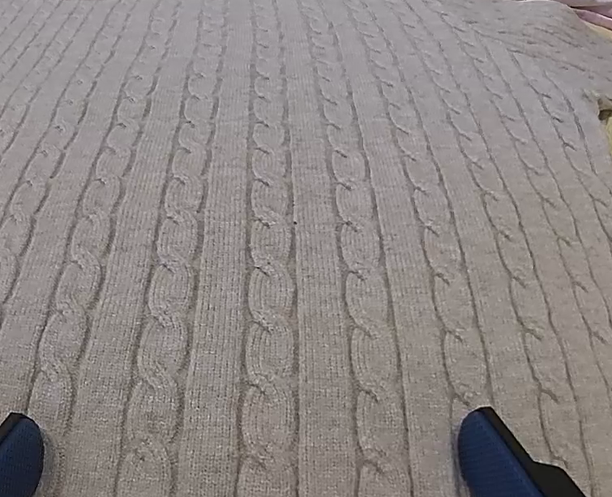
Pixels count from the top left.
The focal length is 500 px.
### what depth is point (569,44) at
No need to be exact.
28 centimeters

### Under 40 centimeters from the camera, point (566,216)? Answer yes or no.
Yes

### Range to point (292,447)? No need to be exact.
11 centimeters

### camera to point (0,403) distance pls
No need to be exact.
10 centimeters

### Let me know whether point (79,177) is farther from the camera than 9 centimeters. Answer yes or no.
Yes

